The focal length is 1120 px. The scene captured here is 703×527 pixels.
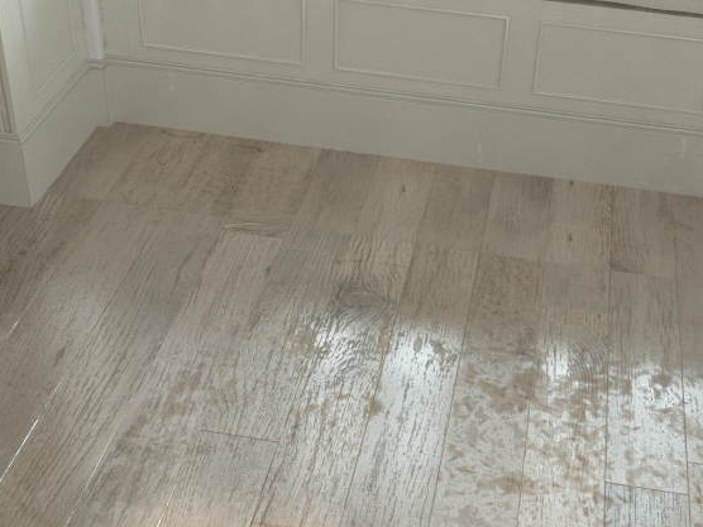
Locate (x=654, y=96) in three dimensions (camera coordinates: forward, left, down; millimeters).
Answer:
(2686, -741, -407)

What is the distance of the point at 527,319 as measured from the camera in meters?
2.43

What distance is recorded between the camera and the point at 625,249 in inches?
104

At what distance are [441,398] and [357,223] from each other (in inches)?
24.4

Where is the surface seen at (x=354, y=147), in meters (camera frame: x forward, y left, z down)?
(2.95, -0.01, -0.31)

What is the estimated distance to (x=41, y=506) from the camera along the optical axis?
6.62 feet

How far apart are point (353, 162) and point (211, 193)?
383mm

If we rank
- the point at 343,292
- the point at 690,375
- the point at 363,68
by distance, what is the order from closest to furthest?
the point at 690,375
the point at 343,292
the point at 363,68

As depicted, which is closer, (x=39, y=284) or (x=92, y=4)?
(x=39, y=284)

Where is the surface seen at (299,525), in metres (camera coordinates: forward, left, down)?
(1.99, 0.09, 0.45)

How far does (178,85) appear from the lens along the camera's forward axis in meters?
2.94

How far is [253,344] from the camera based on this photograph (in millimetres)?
2353

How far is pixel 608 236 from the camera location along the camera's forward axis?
2.68m

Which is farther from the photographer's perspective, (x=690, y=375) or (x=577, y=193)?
(x=577, y=193)

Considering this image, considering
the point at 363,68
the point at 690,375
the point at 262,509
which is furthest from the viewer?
the point at 363,68

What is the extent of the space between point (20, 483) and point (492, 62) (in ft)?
4.74

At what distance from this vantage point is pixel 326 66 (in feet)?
9.26

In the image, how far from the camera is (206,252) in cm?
260

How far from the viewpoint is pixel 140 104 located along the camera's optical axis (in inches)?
118

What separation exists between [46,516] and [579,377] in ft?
3.45

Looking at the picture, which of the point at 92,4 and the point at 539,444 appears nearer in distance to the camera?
the point at 539,444

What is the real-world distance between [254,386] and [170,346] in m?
0.21

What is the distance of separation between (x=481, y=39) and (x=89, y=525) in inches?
56.5
